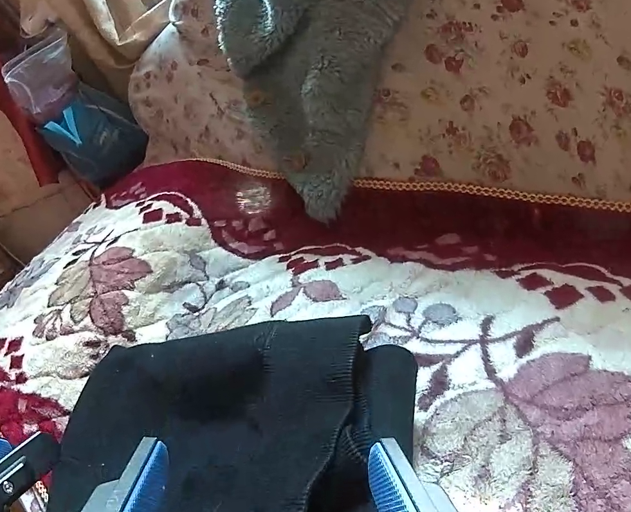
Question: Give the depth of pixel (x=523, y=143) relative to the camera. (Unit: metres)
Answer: 0.342 m

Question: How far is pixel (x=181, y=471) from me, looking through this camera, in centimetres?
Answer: 16.8 cm

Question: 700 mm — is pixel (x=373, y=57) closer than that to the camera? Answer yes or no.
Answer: Yes

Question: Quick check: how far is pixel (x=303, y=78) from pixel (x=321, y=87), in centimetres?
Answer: 4.5 cm

